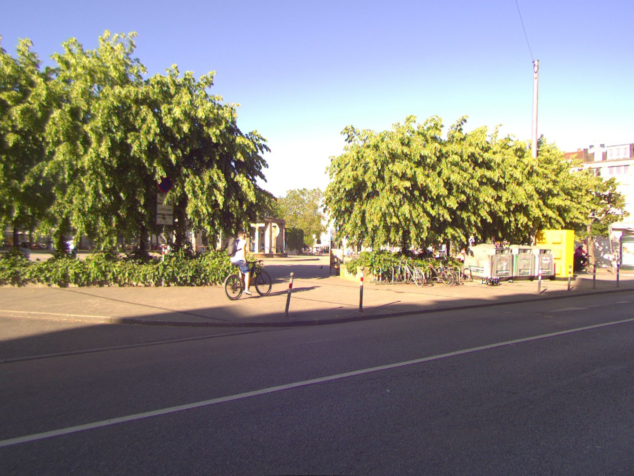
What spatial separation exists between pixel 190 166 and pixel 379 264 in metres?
8.74

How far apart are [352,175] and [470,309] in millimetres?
7926

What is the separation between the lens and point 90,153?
1101 centimetres

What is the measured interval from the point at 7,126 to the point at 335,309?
1107cm

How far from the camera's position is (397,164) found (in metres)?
15.3

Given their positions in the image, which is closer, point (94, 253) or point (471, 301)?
point (471, 301)

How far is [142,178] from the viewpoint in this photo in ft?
42.8

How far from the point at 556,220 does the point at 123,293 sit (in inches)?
815

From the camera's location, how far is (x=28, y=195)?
11.8 metres

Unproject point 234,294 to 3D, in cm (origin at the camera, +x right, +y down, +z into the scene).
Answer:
(-241, 157, 1131)

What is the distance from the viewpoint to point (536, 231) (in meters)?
20.6

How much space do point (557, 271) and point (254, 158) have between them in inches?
627

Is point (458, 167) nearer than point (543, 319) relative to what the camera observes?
No

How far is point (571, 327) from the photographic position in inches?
295

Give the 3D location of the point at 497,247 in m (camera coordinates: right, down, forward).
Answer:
(7.90, 0.40, 17.33)

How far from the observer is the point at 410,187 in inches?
652

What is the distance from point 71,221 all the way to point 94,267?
1976mm

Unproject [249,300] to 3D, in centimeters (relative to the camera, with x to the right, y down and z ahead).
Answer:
(-181, 162, 1041)

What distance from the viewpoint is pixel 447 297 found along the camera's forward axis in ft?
39.1

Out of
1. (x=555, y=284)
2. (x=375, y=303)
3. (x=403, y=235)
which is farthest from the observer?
(x=403, y=235)

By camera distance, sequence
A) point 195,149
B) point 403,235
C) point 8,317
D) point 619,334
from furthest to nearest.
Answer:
point 403,235 > point 195,149 > point 8,317 > point 619,334

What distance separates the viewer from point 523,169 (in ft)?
63.6

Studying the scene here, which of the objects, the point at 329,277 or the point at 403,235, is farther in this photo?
the point at 403,235
